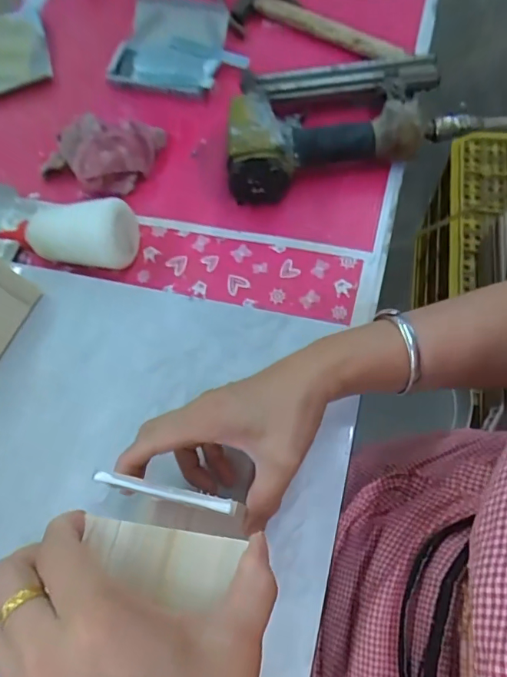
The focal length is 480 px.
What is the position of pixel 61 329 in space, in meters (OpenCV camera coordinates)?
(-0.177, -0.008, 0.440)

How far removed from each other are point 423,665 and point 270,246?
1.210ft

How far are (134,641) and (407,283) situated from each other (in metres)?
1.08

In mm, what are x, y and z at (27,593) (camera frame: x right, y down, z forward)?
(-95, 107, 197)

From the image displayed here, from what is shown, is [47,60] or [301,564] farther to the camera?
[47,60]

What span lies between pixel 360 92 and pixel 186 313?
0.31 meters

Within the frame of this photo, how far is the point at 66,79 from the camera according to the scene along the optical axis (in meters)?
0.61

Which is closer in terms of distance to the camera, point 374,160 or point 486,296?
point 486,296

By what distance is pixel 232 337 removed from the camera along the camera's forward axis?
43.6 cm

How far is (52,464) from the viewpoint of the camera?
0.40 meters

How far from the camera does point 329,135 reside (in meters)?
0.48

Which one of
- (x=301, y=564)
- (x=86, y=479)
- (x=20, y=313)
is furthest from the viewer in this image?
(x=20, y=313)

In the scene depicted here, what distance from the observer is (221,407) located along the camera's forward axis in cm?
32.1

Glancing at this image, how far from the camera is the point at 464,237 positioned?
0.91 m

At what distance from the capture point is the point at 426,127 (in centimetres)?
47.0

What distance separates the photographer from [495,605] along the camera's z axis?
192 millimetres

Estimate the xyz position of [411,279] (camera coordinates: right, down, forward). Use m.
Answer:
(0.378, -0.140, 1.141)

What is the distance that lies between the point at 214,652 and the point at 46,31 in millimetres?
745

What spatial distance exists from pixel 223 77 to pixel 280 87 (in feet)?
0.34

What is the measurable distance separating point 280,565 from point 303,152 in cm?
37.7

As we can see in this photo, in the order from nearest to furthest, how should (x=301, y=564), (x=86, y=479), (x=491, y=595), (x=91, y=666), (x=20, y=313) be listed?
(x=91, y=666)
(x=491, y=595)
(x=301, y=564)
(x=86, y=479)
(x=20, y=313)

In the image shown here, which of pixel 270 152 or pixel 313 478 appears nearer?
pixel 313 478

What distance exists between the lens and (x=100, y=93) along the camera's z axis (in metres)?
0.59
